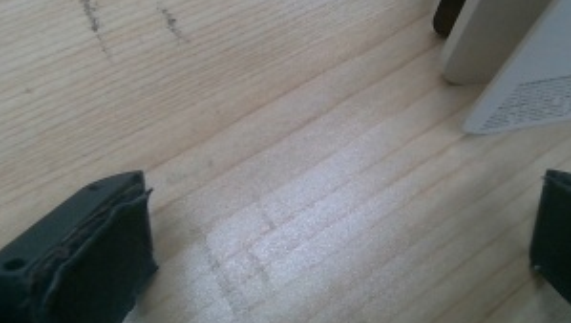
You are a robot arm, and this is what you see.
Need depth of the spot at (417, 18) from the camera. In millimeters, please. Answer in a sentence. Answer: The spot at (417, 18) sits 126 mm from the camera.
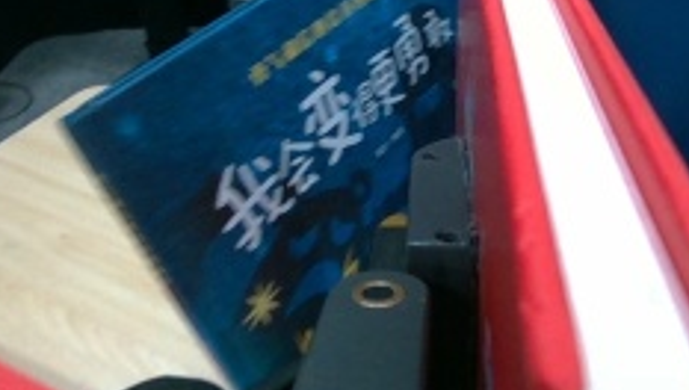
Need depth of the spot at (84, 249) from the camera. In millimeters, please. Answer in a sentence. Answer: The spot at (84, 249) sits 568 mm from the camera.
